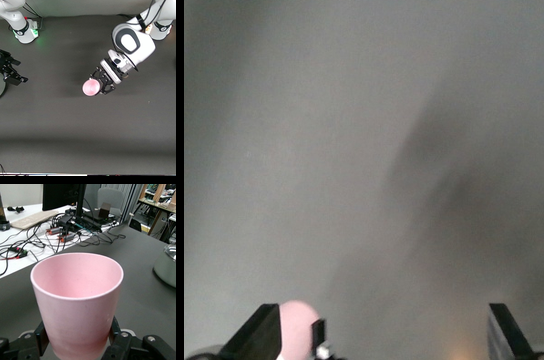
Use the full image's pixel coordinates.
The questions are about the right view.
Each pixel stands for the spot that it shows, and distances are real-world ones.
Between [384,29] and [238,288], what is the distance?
24.99 inches

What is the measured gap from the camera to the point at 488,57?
513 millimetres

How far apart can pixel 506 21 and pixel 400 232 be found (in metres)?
0.40

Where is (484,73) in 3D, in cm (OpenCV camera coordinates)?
(18.3, -16.2, 52.5)

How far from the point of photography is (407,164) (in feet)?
2.02

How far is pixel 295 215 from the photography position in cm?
69.8

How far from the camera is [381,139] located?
0.60 metres

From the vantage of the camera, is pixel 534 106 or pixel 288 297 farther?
pixel 288 297

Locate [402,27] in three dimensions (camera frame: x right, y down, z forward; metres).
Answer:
(0.056, -0.220, 0.513)

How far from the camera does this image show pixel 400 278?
2.435 ft

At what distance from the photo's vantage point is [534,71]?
512 mm

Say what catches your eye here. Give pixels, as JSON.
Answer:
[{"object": "cup", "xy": [293, 330]}]

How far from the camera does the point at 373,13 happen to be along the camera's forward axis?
20.07 inches

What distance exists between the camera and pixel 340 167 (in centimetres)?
63.5

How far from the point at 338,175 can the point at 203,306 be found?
50.9 cm

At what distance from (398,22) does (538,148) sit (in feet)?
0.99

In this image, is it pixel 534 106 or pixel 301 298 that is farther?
pixel 301 298
